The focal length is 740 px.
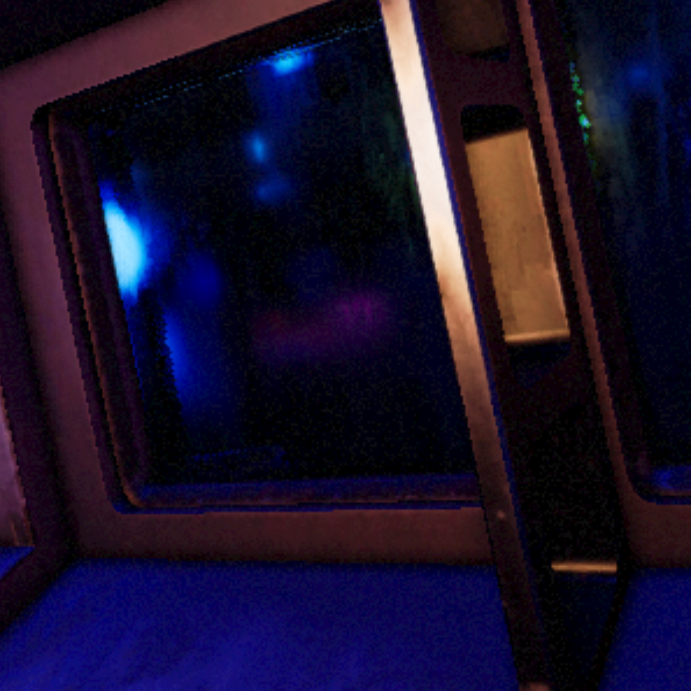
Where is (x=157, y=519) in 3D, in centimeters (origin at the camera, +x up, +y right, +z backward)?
(-43, -48, -214)

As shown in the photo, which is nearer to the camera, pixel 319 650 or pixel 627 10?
pixel 627 10

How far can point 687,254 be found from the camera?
4.78 feet

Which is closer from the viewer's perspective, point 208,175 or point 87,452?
point 208,175

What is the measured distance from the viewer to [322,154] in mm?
1824

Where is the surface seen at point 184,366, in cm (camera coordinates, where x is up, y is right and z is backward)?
(-4, -44, -221)

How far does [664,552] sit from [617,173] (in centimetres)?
75

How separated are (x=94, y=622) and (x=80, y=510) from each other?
36 cm

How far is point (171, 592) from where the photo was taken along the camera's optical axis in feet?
6.62

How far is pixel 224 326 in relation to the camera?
83.0 inches

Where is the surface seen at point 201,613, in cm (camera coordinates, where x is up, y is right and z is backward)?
(-59, -32, -190)

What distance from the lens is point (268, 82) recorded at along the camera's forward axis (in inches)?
72.9

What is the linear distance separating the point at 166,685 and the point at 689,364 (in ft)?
4.18

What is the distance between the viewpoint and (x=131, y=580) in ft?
6.99

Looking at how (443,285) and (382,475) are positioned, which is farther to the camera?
(382,475)

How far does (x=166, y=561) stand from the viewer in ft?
7.03

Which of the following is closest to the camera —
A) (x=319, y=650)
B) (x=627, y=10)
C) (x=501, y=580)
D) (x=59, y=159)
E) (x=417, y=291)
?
(x=501, y=580)

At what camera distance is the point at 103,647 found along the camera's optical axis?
1928 millimetres

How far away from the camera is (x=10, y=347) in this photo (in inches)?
86.1

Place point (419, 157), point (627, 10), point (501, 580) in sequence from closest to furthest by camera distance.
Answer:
point (419, 157) < point (501, 580) < point (627, 10)

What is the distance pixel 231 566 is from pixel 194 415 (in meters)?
0.44

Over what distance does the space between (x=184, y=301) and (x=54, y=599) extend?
0.83m

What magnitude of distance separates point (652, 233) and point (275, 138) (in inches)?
37.8
